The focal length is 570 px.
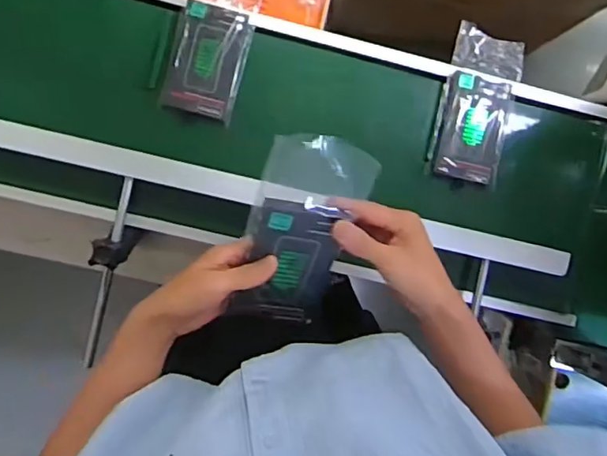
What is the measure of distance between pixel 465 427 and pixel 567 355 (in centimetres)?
48.1

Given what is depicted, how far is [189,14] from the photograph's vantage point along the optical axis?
0.690 meters

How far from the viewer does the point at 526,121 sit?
1146mm

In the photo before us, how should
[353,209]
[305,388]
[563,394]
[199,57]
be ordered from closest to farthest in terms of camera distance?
[305,388] < [353,209] < [199,57] < [563,394]

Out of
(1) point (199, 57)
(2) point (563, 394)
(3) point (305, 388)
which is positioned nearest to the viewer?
(3) point (305, 388)

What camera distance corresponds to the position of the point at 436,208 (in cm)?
72.6

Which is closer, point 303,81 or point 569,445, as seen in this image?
point 569,445

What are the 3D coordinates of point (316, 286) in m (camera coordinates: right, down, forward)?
(0.012, 0.057, 0.547)

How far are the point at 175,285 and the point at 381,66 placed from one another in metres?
0.410

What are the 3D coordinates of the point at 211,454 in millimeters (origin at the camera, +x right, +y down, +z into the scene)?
(-59, 145, 363)

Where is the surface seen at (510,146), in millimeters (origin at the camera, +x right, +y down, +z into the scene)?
(328, -129, 899)

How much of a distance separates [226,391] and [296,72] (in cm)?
43.7

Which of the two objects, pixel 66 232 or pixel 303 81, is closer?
pixel 303 81

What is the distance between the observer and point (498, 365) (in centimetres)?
51.1

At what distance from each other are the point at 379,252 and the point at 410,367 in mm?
98

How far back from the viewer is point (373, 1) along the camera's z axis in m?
1.282

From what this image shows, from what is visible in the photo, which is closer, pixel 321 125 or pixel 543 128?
pixel 321 125

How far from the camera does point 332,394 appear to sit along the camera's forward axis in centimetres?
43.0

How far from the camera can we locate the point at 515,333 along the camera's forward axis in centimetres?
96.6

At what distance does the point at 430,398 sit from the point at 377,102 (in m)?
0.417

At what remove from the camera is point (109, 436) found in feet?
1.275

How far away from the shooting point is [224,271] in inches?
19.20

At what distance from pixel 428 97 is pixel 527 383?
0.522 meters
